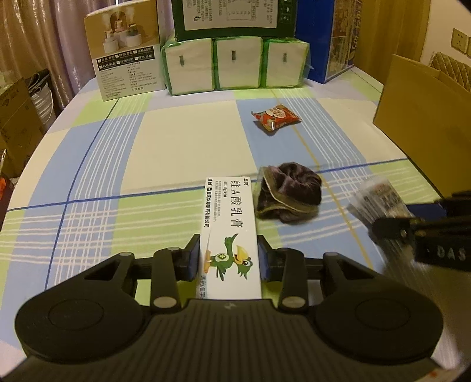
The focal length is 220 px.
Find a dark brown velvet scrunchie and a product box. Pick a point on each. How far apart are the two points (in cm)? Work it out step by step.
Dark brown velvet scrunchie: at (290, 197), depth ≈ 16.9 cm
Product box: at (129, 56), depth ≈ 30.5 cm
Gap in the image plane ≈ 32.3 cm
Depth gap = 30.5 - 16.9 = 13.6 cm
Distance = sqrt(gap in the image plane^2 + depth gap^2) = sqrt(32.3^2 + 13.6^2) = 35.0 cm
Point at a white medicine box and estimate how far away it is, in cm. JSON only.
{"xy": [228, 223], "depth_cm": 14.9}
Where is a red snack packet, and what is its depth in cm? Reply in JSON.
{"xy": [277, 117], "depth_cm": 27.0}
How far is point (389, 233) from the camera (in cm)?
13.9
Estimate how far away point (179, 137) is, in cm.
26.8
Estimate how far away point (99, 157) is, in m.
0.248
